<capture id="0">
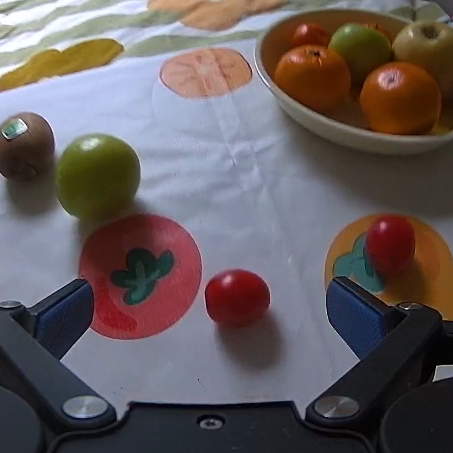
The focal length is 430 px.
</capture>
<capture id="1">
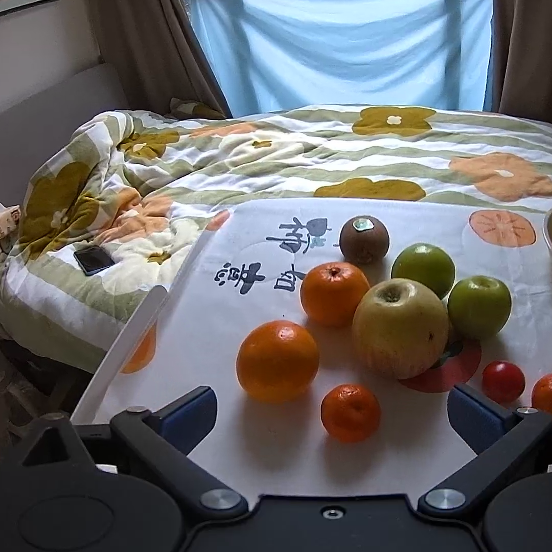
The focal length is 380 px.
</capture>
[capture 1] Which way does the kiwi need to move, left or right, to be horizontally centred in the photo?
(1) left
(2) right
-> 1
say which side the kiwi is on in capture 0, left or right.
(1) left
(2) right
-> 1
